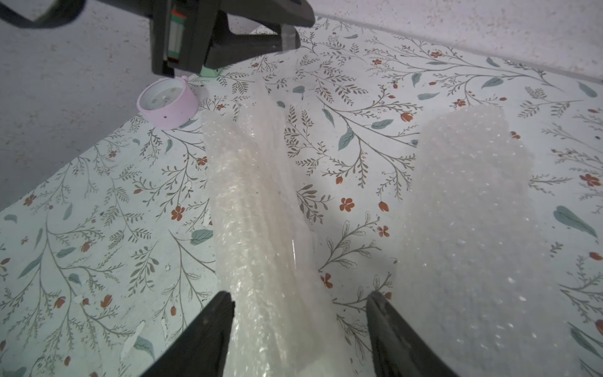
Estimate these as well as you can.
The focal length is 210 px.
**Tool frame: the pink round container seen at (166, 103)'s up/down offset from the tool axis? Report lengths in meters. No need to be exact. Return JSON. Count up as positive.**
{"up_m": 0.05}

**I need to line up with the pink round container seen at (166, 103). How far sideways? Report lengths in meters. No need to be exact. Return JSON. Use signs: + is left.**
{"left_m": 0.22}

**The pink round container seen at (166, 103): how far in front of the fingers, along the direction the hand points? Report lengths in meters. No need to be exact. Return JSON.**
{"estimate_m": 0.30}

